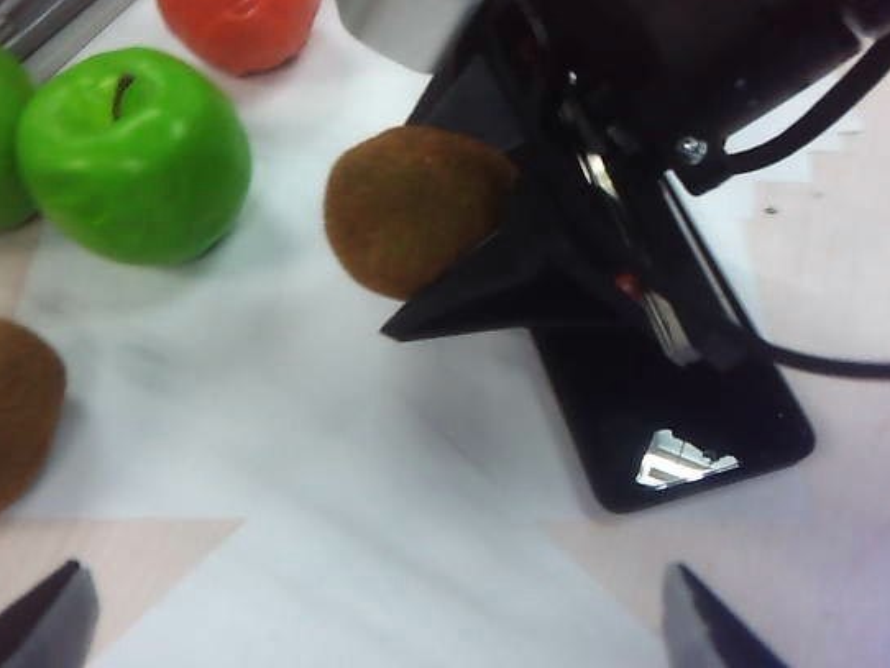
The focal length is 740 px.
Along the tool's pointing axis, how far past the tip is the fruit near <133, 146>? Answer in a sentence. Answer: Along where the gripper points, the separation between its tips and the fruit near <133, 146> is 0.179 m.
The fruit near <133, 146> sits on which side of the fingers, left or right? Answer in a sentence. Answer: Relative to my fingers, the fruit near <133, 146> is on my left.
